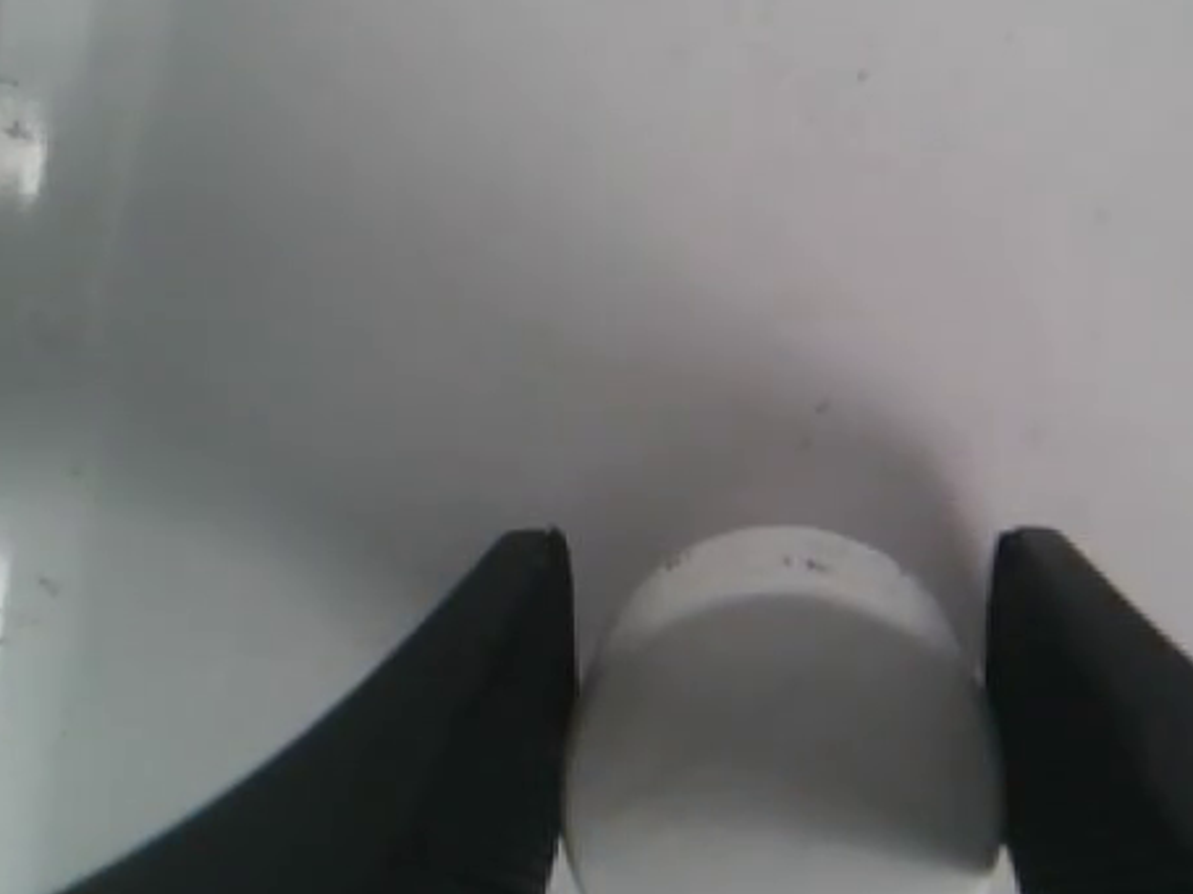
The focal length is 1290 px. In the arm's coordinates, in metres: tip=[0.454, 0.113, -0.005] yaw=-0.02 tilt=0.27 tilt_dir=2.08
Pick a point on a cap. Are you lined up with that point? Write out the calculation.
Cap: pixel (787, 753)
Spot straight below the gripper: (785, 641)
Offset right in the picture ≈ 0.002 m
Offset up in the picture ≈ -0.002 m
Picture right, in the arm's axes = (cos(yaw), sin(yaw)) = (cos(-0.02), sin(-0.02)) = (1.000, -0.020)
Picture up, in the arm's axes = (-sin(yaw), cos(yaw)) = (0.020, 1.000)
Move = offset right × picture right + offset up × picture up = 0.002 × (1.000, -0.020) + (-0.002) × (0.020, 1.000) = (0.002, -0.002) m
New position = tip + move = (0.454, 0.113) + (0.002, -0.002) = (0.456, 0.111) m
Distance to move = √(0.002² + (-0.002)²) = 0.003 m
Lined up (within 0.02 m)? 0.003 < 0.02, so yes
